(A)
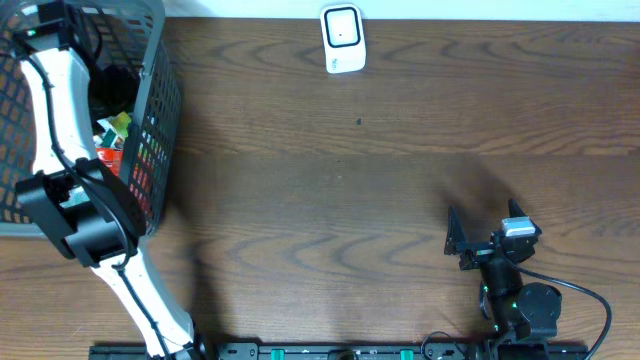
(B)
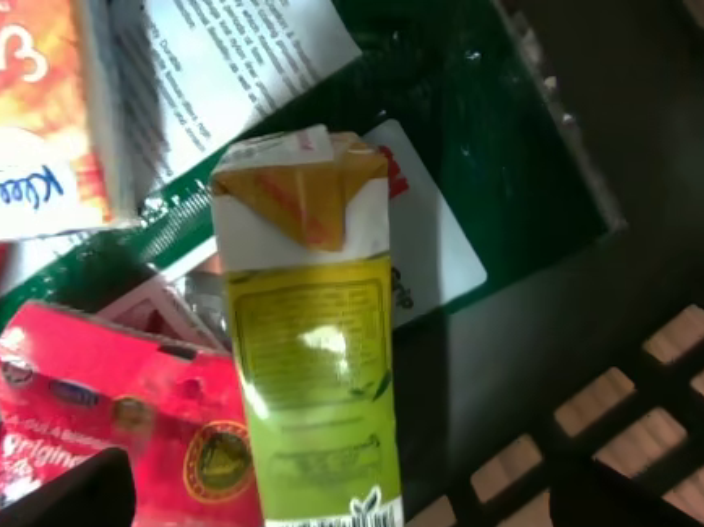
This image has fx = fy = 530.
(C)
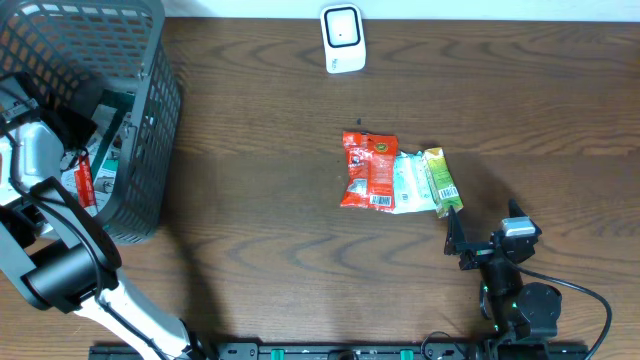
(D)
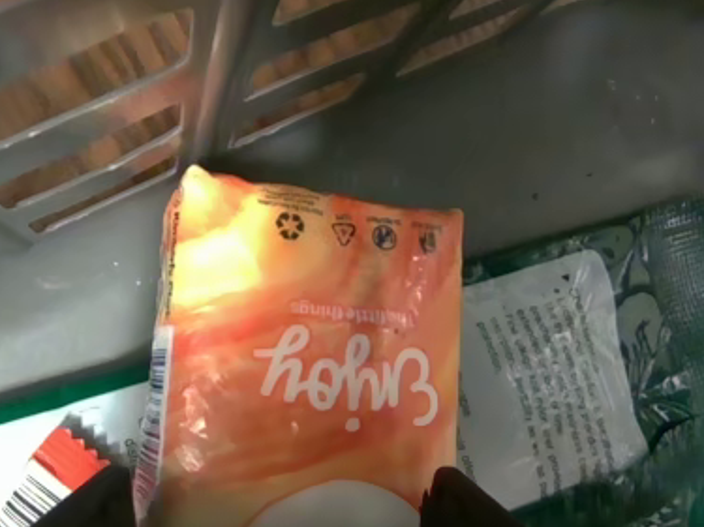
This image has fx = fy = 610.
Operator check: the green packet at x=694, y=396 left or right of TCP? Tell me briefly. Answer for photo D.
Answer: Right, no doubt.
